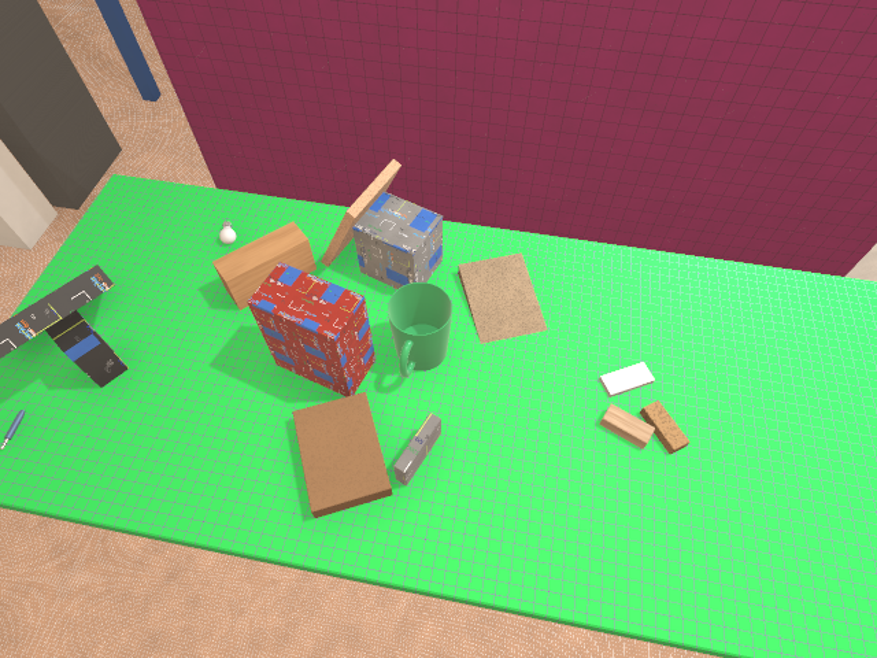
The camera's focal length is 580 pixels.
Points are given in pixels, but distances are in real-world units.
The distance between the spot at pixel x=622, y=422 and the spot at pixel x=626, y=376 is 3.0 inches.
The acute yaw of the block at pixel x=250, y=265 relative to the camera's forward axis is 53 deg.
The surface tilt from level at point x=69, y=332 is 0 deg.
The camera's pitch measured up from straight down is 33 deg.
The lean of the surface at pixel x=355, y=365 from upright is 0 deg.
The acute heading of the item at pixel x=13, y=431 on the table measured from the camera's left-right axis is 83 deg.
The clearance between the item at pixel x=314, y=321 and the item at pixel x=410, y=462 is 4.3 inches.
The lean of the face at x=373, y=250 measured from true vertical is 0 deg.
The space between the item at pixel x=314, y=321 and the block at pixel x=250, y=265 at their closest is 3.2 inches.
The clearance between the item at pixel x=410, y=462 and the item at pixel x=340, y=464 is 0.3 inches.
